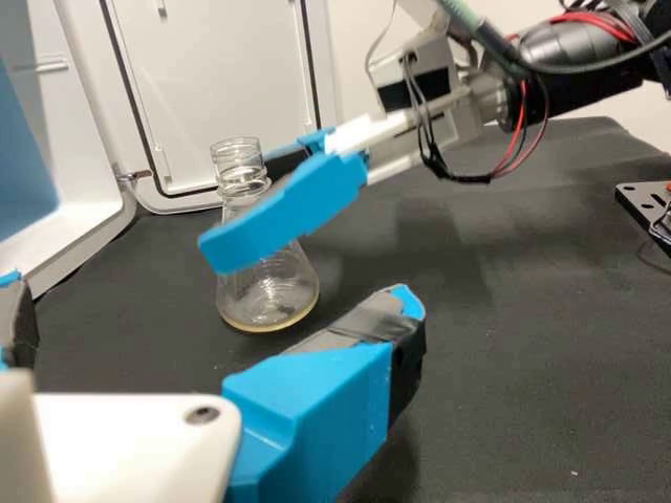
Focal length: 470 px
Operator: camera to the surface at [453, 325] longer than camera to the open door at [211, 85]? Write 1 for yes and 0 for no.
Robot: 0
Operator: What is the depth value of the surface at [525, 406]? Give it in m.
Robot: That's 0.259m.
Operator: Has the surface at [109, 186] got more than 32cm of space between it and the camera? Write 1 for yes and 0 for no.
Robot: 1
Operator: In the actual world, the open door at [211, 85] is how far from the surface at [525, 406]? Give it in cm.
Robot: The distance is about 47.0cm.
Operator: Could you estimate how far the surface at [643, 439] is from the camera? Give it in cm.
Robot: About 23.2cm.
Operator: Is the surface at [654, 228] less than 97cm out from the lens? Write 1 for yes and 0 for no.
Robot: 1
